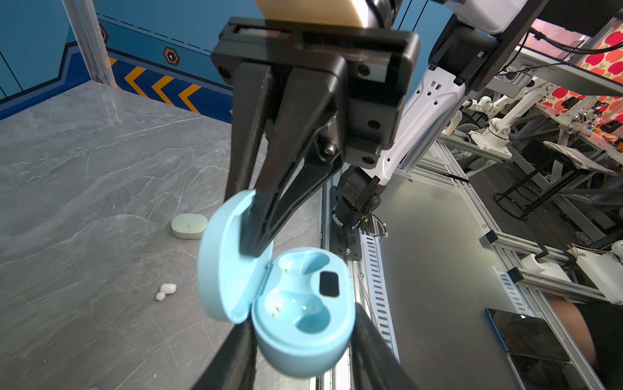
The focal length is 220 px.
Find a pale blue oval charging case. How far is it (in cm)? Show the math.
Location: (303, 321)
Edges: (205, 231), (347, 344)
Size in the image = √((347 - 205)² + (344 - 231)²) = 181 px
True size ≈ 6.2 cm
Depth = focal length · true size / size in the image = 220 · 6.2 / 181 = 7.5 cm
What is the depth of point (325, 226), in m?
0.504
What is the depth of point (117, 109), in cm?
57.7
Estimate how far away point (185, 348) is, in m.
0.298
